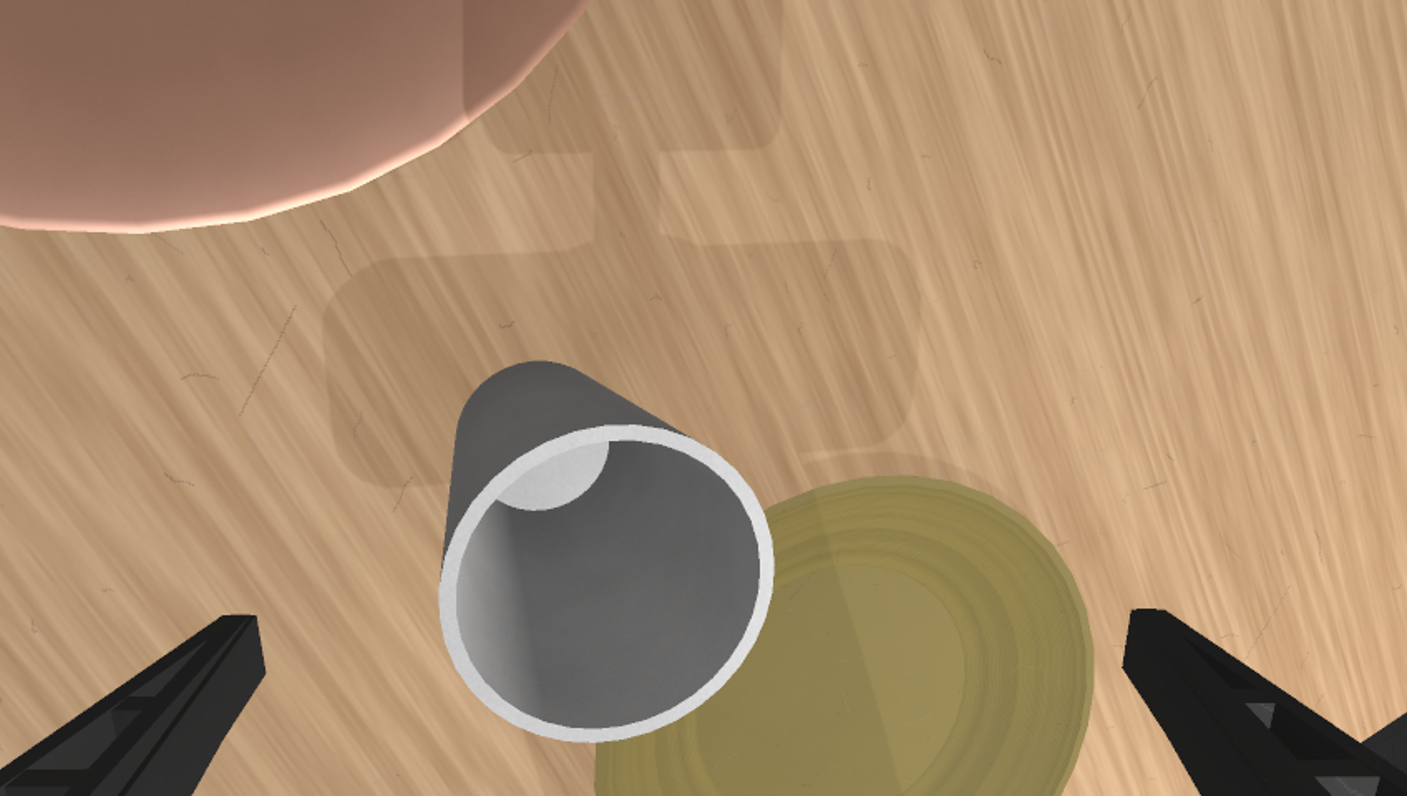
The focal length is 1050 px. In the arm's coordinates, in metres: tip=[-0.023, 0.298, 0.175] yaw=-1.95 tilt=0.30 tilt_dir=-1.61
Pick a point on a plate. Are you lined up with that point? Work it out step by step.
Plate: pixel (890, 659)
Going straight down, the gripper lands at: (567, 434)
Offset right in the image ≈ 0.120 m
Offset up in the image ≈ -0.117 m
Image right, in the arm's axes = (cos(yaw), sin(yaw)) = (cos(-1.95), sin(-1.95)) = (-0.370, -0.929)
Image up, in the arm's axes = (-sin(yaw), cos(yaw)) = (0.929, -0.370)
Move = offset right × image right + offset up × image up = 0.120 × (-0.370, -0.929) + (-0.117) × (0.929, -0.370) = (-0.153, -0.068) m
Target = tip + move = (-0.023, 0.298) + (-0.153, -0.068) = (-0.176, 0.230) m
Length of the move = √((-0.153)² + (-0.068)²) = 0.167 m
Lined up (within 0.02 m)? 0.167 ≥ 0.02, so no
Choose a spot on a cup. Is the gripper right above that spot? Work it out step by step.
Cup: pixel (594, 559)
Going straight down, the gripper lands at: (567, 434)
Offset right in the image ≈ 0.016 m
Offset up in the image ≈ -0.054 m
Image right, in the arm's axes = (cos(yaw), sin(yaw)) = (cos(-1.95), sin(-1.95)) = (-0.370, -0.929)
Image up, in the arm's axes = (-sin(yaw), cos(yaw)) = (0.929, -0.370)
Move = offset right × image right + offset up × image up = 0.016 × (-0.370, -0.929) + (-0.054) × (0.929, -0.370) = (-0.056, 0.005) m
Target = tip + move = (-0.023, 0.298) + (-0.056, 0.005) = (-0.079, 0.303) m
Length of the move = √((-0.056)² + 0.005²) = 0.056 m
Lined up (within 0.02 m)? 0.056 ≥ 0.02, so no
